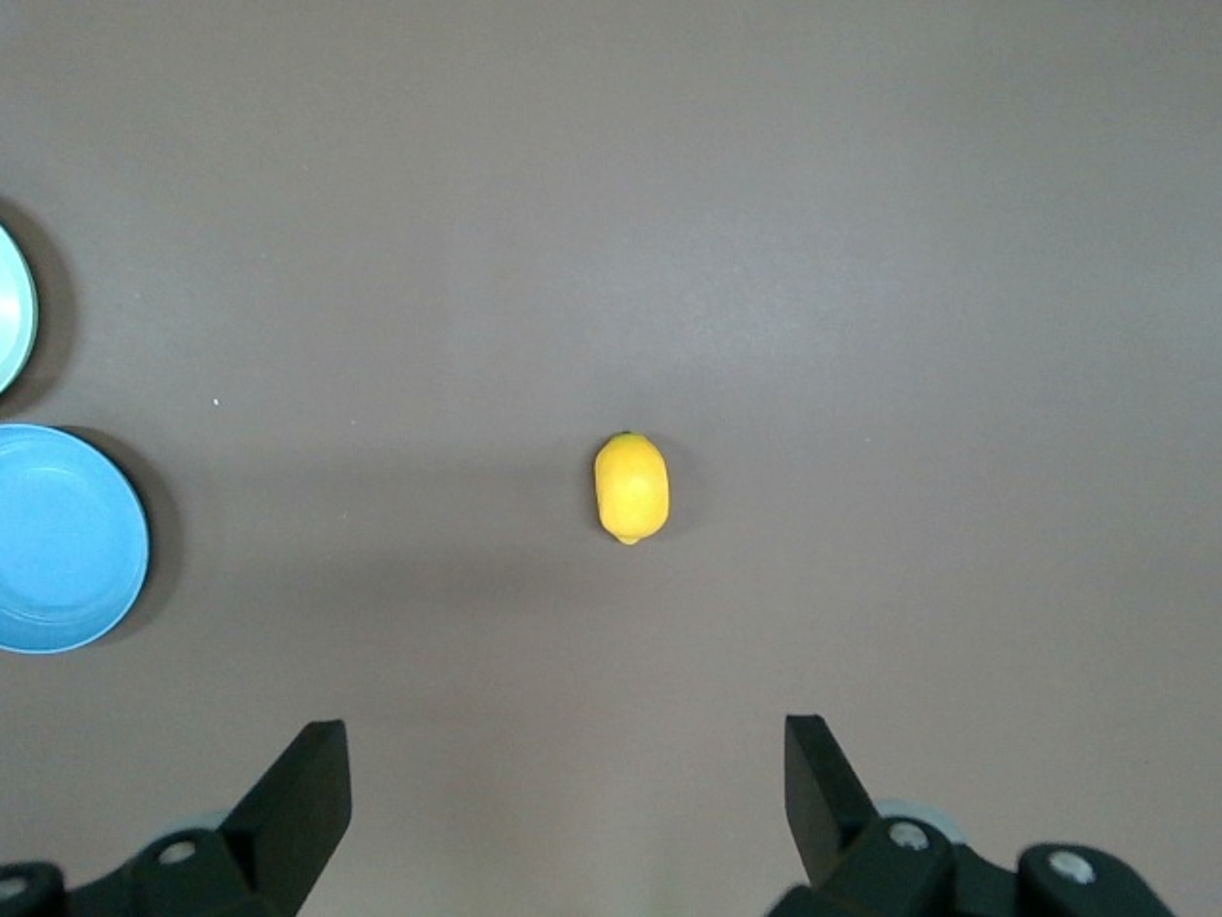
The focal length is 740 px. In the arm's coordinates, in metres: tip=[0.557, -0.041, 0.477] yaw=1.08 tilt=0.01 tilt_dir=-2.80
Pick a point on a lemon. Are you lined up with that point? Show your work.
Lemon: pixel (631, 484)
Where the gripper would land: (603, 478)
Error right in the image: about 0.022 m
Error up in the image: about -0.003 m
Image right, in the arm's axes = (cos(yaw), sin(yaw)) = (cos(1.08), sin(1.08)) = (0.471, 0.882)
Image up, in the arm's axes = (-sin(yaw), cos(yaw)) = (-0.882, 0.471)
Move = error right * image right + error up * image up = 0.022 * (0.471, 0.882) + (-0.003) * (-0.882, 0.471) = (0.013, 0.018) m
New position = tip + move = (0.557, -0.041) + (0.013, 0.018) = (0.570, -0.023) m
Length of the move = sqrt(0.013^2 + 0.018^2) = 0.022 m
Lined up (within 0.02 m)? 0.022 >= 0.02, so no
